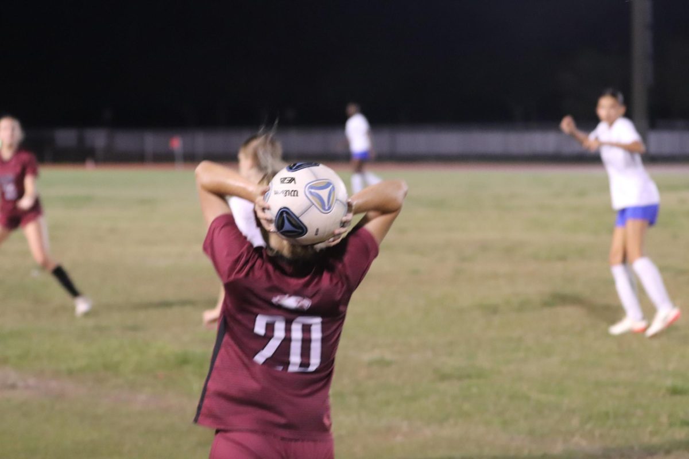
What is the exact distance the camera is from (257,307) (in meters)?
3.18

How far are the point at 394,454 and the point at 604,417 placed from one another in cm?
153

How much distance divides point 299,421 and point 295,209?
0.70 meters

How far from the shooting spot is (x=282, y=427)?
3.20 meters

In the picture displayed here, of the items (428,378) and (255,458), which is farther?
(428,378)

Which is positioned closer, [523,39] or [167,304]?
[167,304]

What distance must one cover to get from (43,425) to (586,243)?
12071mm

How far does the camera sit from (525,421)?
6.41m

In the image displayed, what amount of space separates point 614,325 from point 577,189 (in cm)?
2181

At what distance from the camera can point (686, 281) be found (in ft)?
41.3

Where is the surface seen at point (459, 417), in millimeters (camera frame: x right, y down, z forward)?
(732, 1196, 6531)

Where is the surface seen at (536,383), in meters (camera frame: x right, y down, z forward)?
(1.38, 1.11, 7.41)

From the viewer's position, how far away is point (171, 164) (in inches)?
2453

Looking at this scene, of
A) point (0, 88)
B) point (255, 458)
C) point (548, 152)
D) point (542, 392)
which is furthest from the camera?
point (0, 88)

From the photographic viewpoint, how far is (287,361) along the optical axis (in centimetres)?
320

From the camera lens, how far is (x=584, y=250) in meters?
15.9

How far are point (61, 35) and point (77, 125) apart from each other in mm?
6764

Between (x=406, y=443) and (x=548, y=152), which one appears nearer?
(x=406, y=443)

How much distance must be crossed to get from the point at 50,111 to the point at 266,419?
250ft

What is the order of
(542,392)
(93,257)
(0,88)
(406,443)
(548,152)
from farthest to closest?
(0,88) > (548,152) > (93,257) > (542,392) > (406,443)

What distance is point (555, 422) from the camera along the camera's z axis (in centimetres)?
638

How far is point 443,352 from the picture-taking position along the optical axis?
8.54 metres

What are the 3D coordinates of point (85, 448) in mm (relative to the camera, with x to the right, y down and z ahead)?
(-1481, 1257, 5879)
